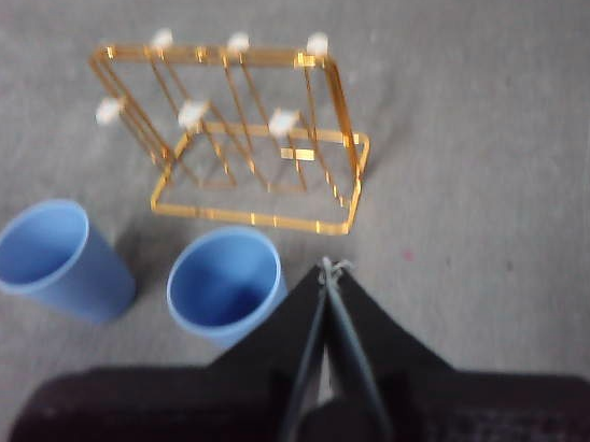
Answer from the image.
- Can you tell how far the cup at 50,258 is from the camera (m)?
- 0.433 metres
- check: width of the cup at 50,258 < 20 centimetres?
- Yep
